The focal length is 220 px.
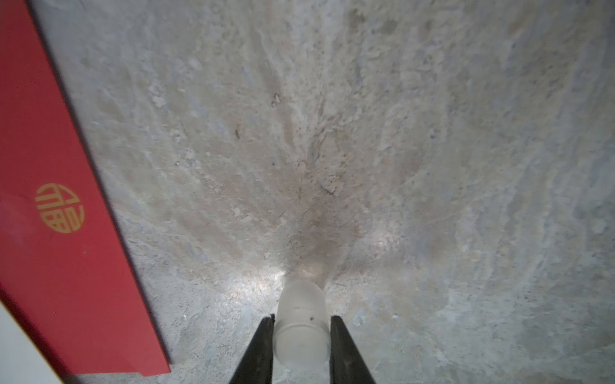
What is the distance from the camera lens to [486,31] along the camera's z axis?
0.271 ft

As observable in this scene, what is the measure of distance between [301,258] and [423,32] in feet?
0.348

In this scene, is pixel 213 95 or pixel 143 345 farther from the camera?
pixel 143 345

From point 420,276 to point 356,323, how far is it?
0.140 ft

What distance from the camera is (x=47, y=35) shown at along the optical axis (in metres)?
0.096

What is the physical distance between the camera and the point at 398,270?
0.369 ft

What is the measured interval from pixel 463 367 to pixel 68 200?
236 millimetres

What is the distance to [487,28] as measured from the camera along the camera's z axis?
8.2 centimetres

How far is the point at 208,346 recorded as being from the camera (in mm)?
137

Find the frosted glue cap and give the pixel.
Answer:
[301, 309]

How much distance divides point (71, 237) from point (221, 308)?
91 mm

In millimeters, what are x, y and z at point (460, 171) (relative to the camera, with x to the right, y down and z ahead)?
(74, -15, 97)

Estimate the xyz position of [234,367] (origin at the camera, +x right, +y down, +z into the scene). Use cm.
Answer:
(-4.0, 9.8, 14.1)

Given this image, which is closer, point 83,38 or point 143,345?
point 83,38

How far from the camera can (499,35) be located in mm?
83

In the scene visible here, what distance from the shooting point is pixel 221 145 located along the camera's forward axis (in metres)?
0.103

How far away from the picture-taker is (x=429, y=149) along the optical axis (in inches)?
3.76
